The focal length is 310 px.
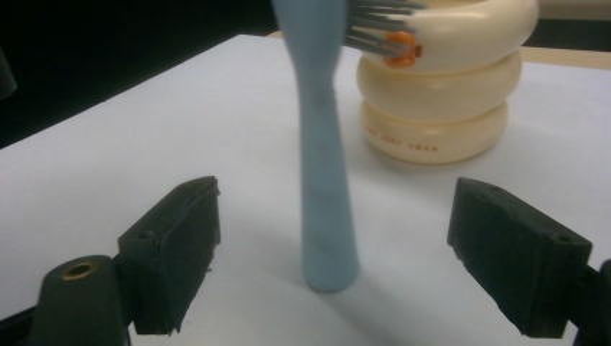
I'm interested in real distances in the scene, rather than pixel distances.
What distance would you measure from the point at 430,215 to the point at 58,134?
0.384 metres

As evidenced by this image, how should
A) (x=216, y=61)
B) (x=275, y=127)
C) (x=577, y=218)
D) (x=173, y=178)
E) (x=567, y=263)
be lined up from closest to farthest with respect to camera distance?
1. (x=567, y=263)
2. (x=577, y=218)
3. (x=173, y=178)
4. (x=275, y=127)
5. (x=216, y=61)

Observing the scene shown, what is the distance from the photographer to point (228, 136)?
11.30 inches

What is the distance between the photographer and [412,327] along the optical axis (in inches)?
5.55

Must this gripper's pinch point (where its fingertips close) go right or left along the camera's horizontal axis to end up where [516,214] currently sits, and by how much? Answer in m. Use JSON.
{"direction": "right", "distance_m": 0.041}

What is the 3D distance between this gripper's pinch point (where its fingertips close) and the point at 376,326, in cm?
7.5

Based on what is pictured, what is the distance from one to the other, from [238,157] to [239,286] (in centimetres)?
11.7

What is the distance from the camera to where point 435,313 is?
14.4cm

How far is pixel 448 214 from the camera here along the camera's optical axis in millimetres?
185

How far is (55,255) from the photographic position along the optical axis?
20.7 centimetres

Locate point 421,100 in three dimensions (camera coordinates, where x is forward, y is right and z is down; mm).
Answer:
(184, 68, -43)

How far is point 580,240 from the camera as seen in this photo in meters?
0.063

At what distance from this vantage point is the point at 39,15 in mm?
431

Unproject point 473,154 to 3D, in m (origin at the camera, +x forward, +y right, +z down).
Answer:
(0.210, 0.113, -0.012)

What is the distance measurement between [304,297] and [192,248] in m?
0.098

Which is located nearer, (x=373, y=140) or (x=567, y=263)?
(x=567, y=263)

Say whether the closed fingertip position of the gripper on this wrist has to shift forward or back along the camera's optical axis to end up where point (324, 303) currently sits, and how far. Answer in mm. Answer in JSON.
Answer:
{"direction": "forward", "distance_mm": 43}

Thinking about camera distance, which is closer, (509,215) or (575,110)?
(509,215)

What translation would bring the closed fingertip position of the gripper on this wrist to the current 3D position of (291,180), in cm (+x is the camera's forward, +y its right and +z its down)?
(11.6, -1.8, 0.0)

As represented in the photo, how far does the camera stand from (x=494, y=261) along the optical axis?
0.080m

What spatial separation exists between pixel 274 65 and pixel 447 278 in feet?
1.065

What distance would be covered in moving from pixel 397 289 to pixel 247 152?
162 millimetres

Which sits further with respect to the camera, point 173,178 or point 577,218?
point 173,178

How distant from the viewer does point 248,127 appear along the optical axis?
29.2 cm

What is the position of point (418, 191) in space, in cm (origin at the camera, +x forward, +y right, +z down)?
(20.2, 7.3, 1.2)

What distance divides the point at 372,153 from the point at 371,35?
89 millimetres

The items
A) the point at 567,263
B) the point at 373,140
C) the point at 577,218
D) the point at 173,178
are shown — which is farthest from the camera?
the point at 173,178
